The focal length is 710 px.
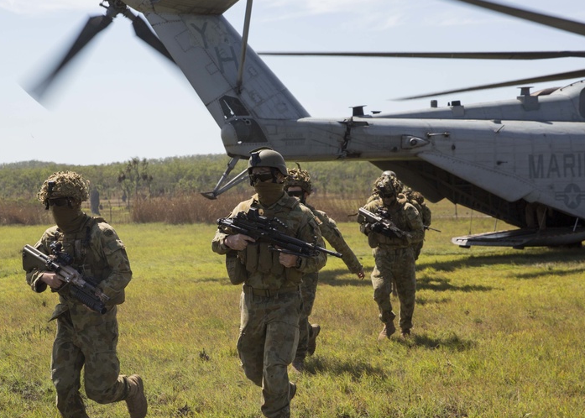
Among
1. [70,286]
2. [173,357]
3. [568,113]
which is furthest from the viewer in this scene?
[568,113]

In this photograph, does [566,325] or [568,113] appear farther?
[568,113]

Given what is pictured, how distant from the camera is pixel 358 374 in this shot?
721cm

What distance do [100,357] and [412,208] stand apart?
4605 mm

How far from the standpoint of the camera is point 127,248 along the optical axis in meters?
22.6

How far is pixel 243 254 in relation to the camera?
214 inches

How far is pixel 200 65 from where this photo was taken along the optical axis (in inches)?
563

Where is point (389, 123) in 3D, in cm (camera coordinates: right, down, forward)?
(205, -179, 1510)

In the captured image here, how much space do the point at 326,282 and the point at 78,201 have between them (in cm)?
907

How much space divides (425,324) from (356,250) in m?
11.7

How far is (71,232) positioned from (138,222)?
99.8 ft

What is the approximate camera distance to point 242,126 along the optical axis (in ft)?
46.1

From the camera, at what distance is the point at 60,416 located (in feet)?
19.9

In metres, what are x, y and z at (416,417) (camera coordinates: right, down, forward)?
(1.05, 1.76, 5.94)

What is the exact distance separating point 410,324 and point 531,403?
2.79 meters

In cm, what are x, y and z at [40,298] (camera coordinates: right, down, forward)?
(-448, 159, 1237)

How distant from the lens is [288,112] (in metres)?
14.7

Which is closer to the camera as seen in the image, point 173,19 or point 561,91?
point 173,19

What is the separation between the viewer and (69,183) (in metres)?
5.20

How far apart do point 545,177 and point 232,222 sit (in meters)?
12.6

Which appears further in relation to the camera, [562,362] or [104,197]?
[104,197]

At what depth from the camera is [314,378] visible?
7.03 metres

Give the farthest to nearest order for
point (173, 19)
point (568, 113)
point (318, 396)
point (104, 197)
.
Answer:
1. point (104, 197)
2. point (568, 113)
3. point (173, 19)
4. point (318, 396)
